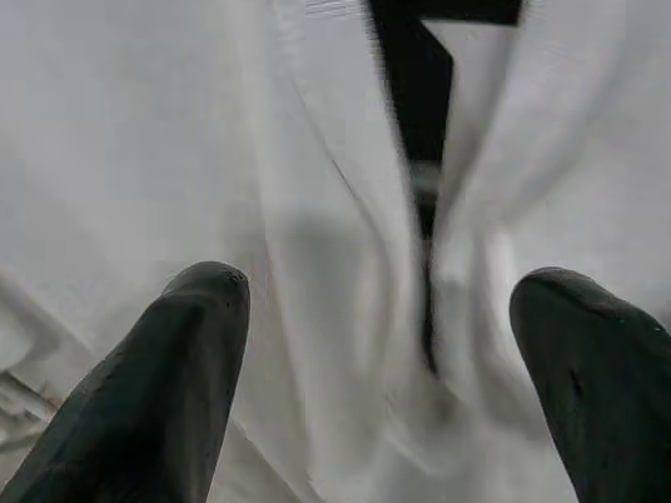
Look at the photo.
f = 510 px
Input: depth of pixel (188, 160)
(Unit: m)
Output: 0.159 m
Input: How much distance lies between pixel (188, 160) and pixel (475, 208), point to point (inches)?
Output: 3.4 in
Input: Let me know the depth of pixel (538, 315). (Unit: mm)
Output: 90 mm
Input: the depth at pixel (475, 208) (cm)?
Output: 14.0 cm
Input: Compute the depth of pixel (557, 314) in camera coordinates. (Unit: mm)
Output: 83 mm
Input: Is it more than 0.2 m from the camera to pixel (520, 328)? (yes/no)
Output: No
